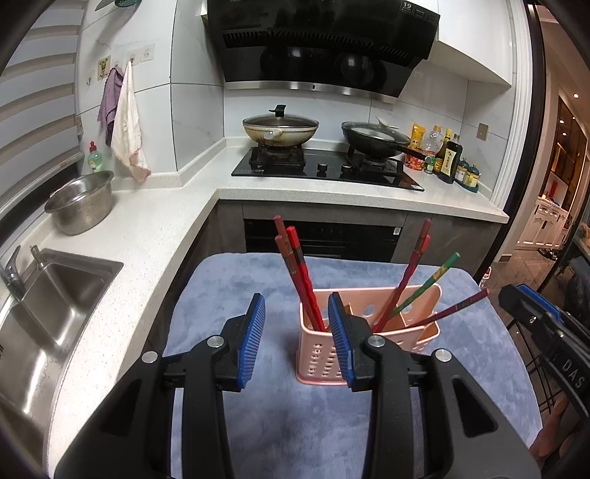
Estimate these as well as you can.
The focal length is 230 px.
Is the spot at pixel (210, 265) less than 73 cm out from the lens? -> yes
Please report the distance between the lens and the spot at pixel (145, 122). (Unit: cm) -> Close to 54.1 cm.
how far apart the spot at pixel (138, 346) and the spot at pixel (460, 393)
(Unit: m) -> It's about 0.396 m.
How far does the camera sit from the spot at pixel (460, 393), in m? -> I'd say 0.046 m.
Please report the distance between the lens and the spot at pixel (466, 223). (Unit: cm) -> Roughly 78.4 cm.
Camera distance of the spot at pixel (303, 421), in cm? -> It's about 23.0 cm away.
